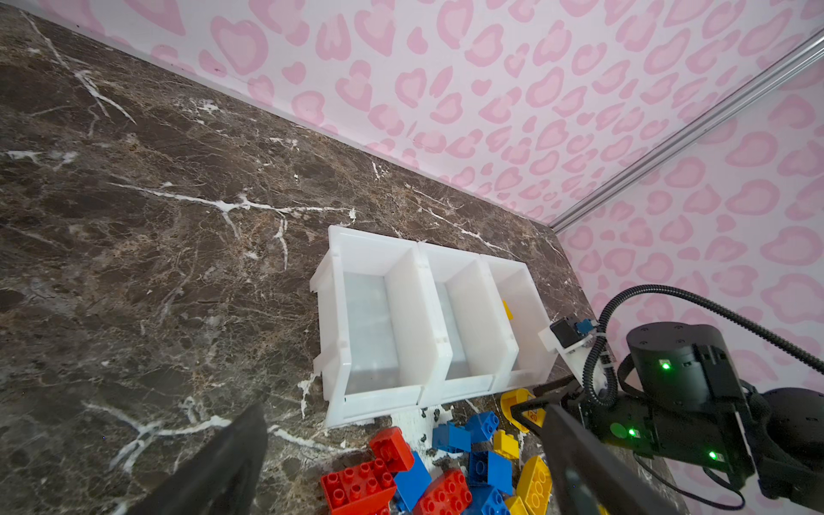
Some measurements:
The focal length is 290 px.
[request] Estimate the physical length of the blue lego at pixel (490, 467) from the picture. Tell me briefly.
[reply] From one end to the other, the blue lego at pixel (490, 467) is roughly 4.9 centimetres.
